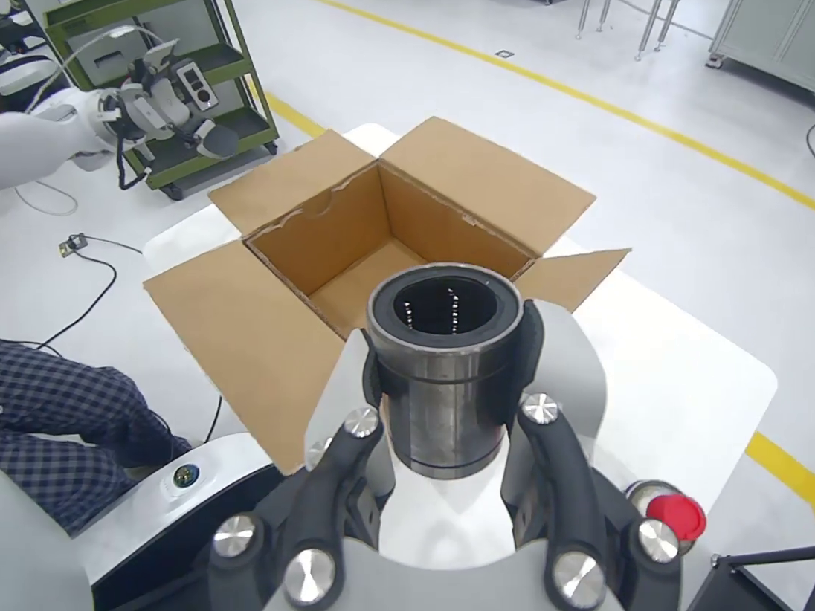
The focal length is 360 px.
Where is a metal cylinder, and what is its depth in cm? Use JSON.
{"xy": [442, 402], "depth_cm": 10.8}
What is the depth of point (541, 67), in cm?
250.3
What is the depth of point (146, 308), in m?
1.352
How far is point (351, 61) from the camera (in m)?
2.602
